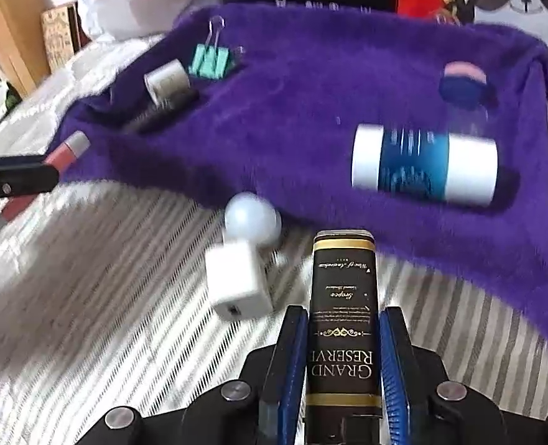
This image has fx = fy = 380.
Input: Would you say pixel (371, 344) is behind the round bulb located at (252, 220), depth-wise, from the camera's view?
Output: No
Input: Compute the depth of pixel (459, 36) in camera coordinates. Use millimetres. A rough figure will do. Number only.
Output: 257
Input: In this picture, how far from the camera is pixel (488, 385), in millimetres? A rough figure will do. Number only.
Output: 137
Input: So how far away from us is pixel (278, 261) in this picture, in millimetres? A rough figure will do. Number only.
Output: 199
Input: Is the distance from the camera to pixel (227, 440) smaller than the distance from the camera to pixel (441, 203)?
Output: Yes
